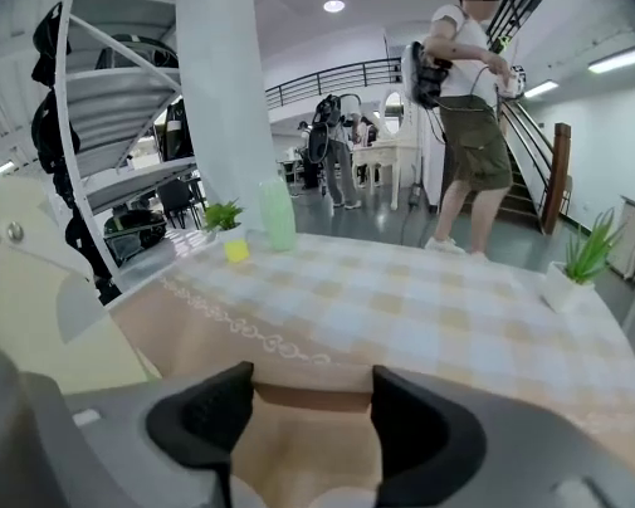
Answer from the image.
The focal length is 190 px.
### For this image, determine the depth of point (317, 421).
(a) 6.6 in
(b) 3.8 in
b

### For this image, determine the depth of point (431, 220).
(a) 74.6 in
(b) 46.1 in
a

### For this image, determine the depth of point (272, 176).
(a) 91.6 in
(b) 44.5 in
(c) 31.0 in
(d) 63.8 in
c

### For this image, determine the depth of point (195, 160).
(a) 14.2 in
(b) 101.1 in
(c) 27.3 in
(d) 52.5 in
c

### For this image, determine the depth of point (253, 301).
(a) 15.7 in
(b) 8.7 in
(c) 28.2 in
(d) 4.8 in
b

### For this image, determine the depth of point (406, 210).
(a) 19.0 in
(b) 31.6 in
(c) 88.0 in
(d) 52.7 in
c

